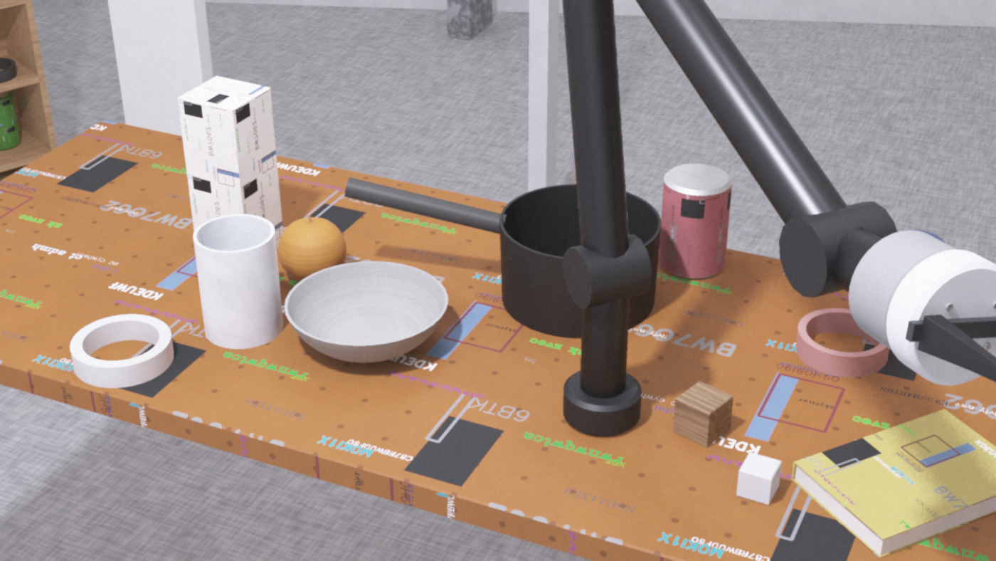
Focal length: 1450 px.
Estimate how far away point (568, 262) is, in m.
1.30
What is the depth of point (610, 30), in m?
1.22
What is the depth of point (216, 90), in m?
1.57
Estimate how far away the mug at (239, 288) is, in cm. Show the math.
True size ≈ 13.8 cm
Edges: (231, 215), (247, 347)
Apparent size = √((247 − 231)² + (347 − 215)²) = 133 px
Depth = focal length × true size / apparent size = 1450 × 13.8 / 133 = 150.5 cm
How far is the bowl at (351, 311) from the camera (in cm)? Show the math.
True size ≈ 16.1 cm
Edges: (285, 311), (444, 311)
Apparent size = 444 − 285 = 159 px
Depth = focal length × true size / apparent size = 1450 × 16.1 / 159 = 146.8 cm
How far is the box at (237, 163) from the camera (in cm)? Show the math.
True size ≈ 9.7 cm
Edges: (186, 168), (276, 160)
Apparent size = √((276 − 186)² + (168 − 160)²) = 90 px
Depth = focal length × true size / apparent size = 1450 × 9.7 / 90 = 156.3 cm
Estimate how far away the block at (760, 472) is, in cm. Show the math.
True size ≈ 4.0 cm
Edges: (752, 500), (765, 456)
Apparent size = √((765 − 752)² + (500 − 456)²) = 46 px
Depth = focal length × true size / apparent size = 1450 × 4.0 / 46 = 126.1 cm
